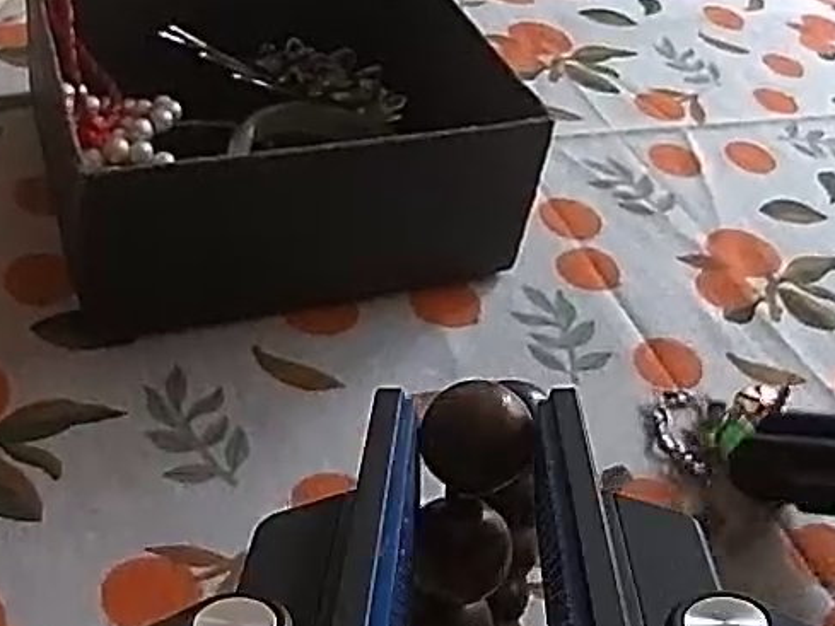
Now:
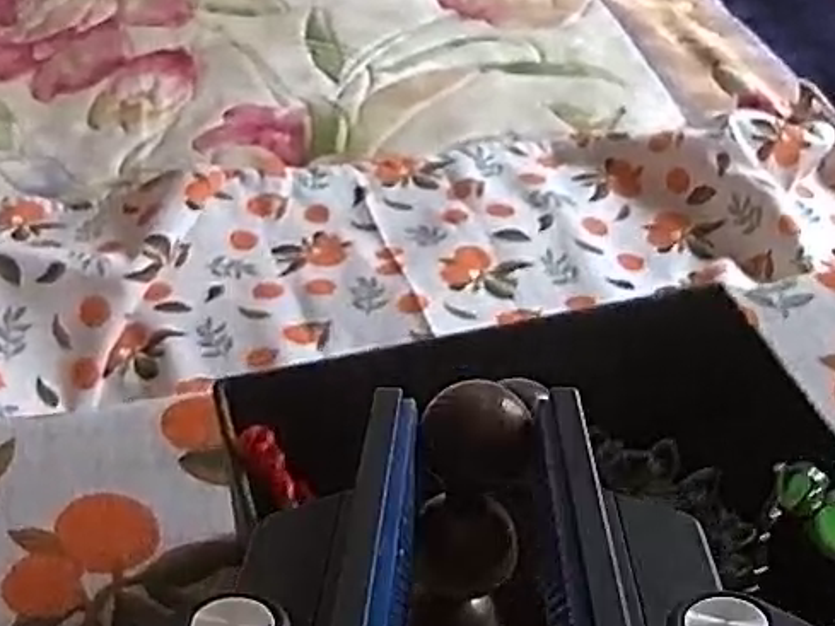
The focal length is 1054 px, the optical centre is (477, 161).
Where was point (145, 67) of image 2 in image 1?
out of view
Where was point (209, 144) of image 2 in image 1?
hidden
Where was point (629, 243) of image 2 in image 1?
hidden
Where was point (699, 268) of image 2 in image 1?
hidden
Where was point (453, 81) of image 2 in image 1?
out of view
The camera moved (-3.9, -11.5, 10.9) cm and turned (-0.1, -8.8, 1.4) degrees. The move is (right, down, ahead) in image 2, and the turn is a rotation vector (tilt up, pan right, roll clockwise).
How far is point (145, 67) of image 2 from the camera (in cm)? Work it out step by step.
Match in image 1: out of view, so can't triangulate
Depth by eye ~ 92.4 cm
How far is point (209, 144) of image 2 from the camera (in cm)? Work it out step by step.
Match in image 1: hidden, so can't triangulate
Depth by eye ~ 82.5 cm
